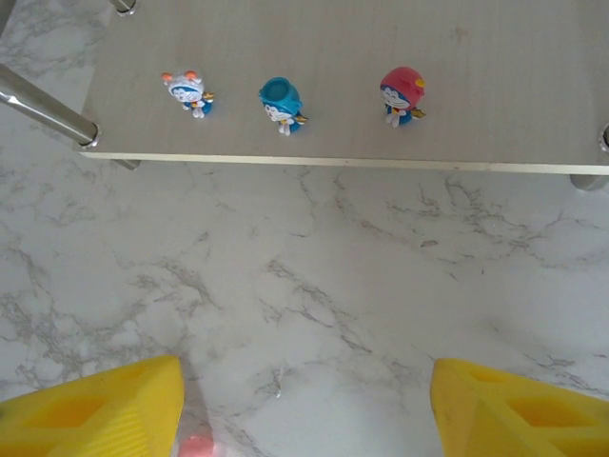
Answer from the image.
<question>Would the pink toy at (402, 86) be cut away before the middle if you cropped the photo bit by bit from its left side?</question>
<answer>no</answer>
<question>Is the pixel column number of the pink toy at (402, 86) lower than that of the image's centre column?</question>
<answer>no</answer>
